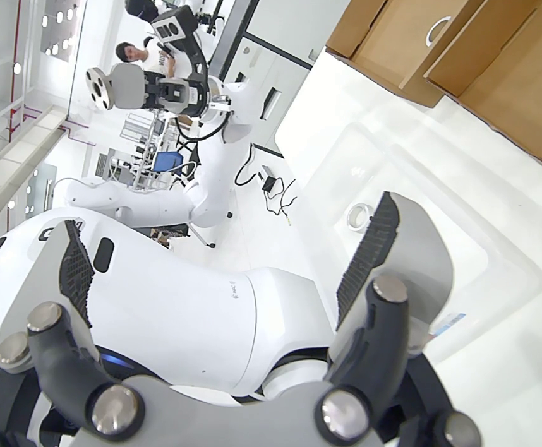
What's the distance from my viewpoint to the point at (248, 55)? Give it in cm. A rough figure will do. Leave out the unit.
97
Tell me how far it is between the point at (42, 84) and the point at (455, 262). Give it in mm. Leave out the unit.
7351
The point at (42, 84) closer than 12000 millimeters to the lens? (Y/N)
Y
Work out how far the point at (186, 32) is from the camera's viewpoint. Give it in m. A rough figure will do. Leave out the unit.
0.40
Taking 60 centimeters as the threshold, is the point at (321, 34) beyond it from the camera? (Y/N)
Y
